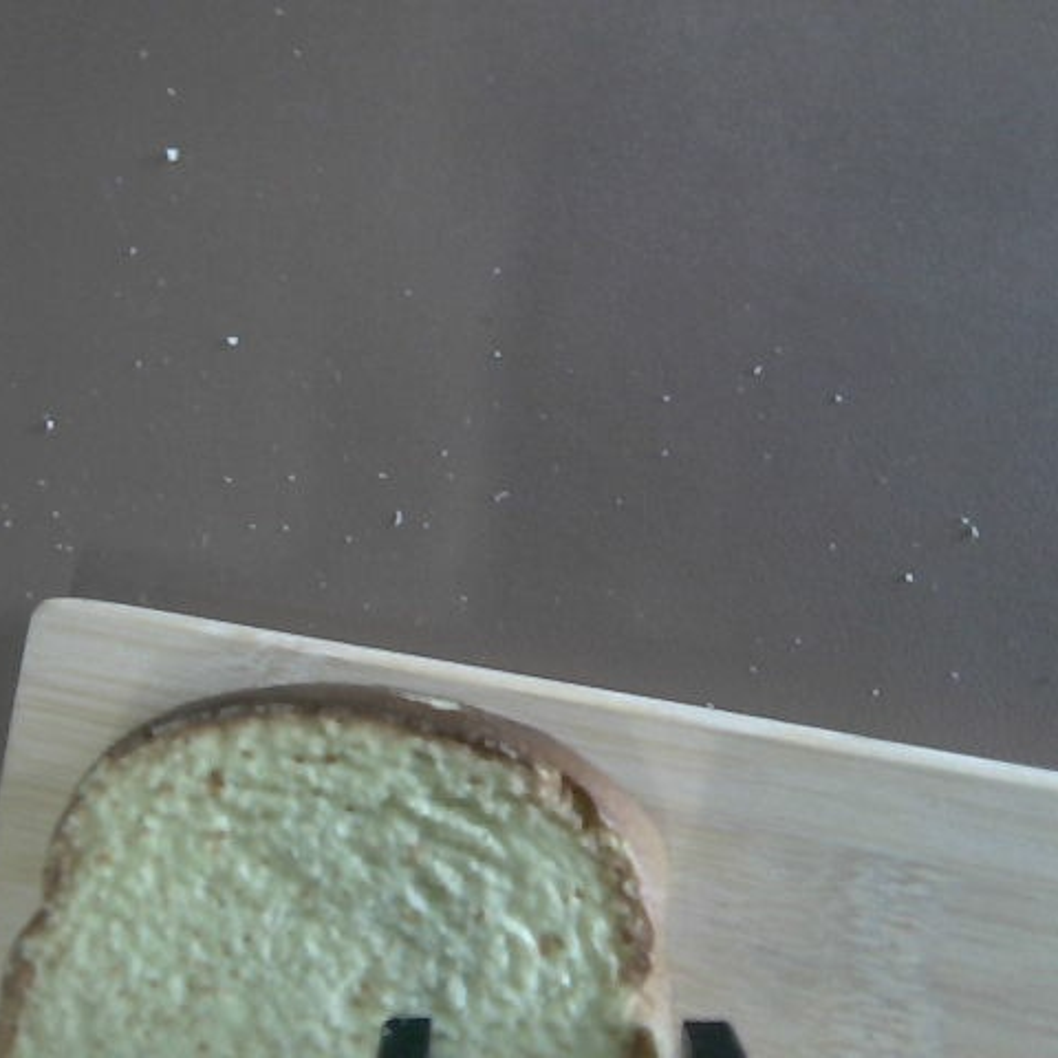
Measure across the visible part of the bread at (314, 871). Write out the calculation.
Real size ≈ 10.3 cm
Edge pixels: (47, 871), (662, 871)
Apparent size = 662 − 47 = 615 px
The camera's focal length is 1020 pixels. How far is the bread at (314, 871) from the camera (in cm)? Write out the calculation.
Distance from the camera = focal length × real size ÷ apparent size = 1020 × 10.3 ÷ 615 = 17.1 cm
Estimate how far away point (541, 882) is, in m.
0.159
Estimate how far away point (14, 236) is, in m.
0.222
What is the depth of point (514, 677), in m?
0.190
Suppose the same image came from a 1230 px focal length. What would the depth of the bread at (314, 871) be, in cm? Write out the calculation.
Distance from the camera = focal length × real size ÷ apparent size = 1230 × 10.3 ÷ 615 = 20.6 cm
